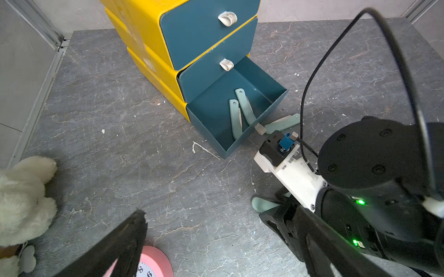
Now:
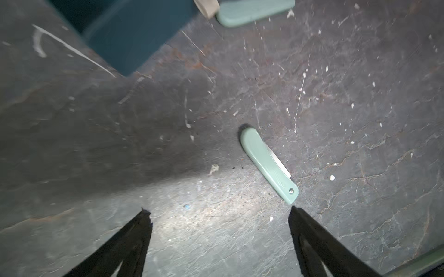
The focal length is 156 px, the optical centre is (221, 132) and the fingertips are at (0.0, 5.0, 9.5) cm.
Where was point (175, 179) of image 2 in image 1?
[247, 214]
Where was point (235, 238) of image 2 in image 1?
[286, 261]
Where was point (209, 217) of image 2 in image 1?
[268, 242]
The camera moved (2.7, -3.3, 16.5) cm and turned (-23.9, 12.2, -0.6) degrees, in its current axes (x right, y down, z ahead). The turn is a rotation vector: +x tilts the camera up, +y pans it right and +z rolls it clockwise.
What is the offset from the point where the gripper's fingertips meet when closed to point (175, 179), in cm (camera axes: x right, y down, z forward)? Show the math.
In image 1: (247, 214)
Lens distortion: small
Corrected for the turn = (247, 214) rotated by (23.9, -12.2, 0.6) degrees = (212, 142)
Disparity in x = 212 − 175 = 37 px
Pixels from centre = 212 − 221 = -9 px
Depth = (focal length × move right − pixels from centre × move ahead) ÷ disparity = (156 × 2.7 − (-9) × 16.5) ÷ 37 = (421.2 − (-148.5)) ÷ 37 = 569.7 ÷ 37 = 15.4 cm
Right of the camera ≈ -4.6 cm
Down from the camera ≈ 4.4 cm
From the fingertips = (right, down, depth) − fingertips = (-4.6, 4.4, 15.4) − (0.0, 5.0, 9.5) = (-4.6, -0.6, 5.9) cm
Would the fingertips close on that exact spot? no
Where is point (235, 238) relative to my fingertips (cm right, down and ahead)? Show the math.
In image 1: (286, 261)
Lens distortion: small
Corrected for the turn = (286, 261) rotated by (23.9, -12.2, 0.6) degrees = (240, 172)
Disparity in y = 172 − 238 = -66 px
Pixels from centre = 172 − 132 = 40 px
Depth = (focal length × move down − pixels from centre × move ahead) ÷ disparity = (156 × (-3.3) − 40 × 16.5) ÷ (-66) = (-514.8 − 660) ÷ (-66) = -1174.8 ÷ (-66) = 17.8 cm
Right of the camera ≈ 1.6 cm
Down from the camera ≈ 11.3 cm
From the fingertips = (right, down, depth) − fingertips = (1.6, 11.3, 17.8) − (0.0, 5.0, 9.5) = (1.6, 6.3, 8.3) cm
Would the fingertips close on that exact spot? no
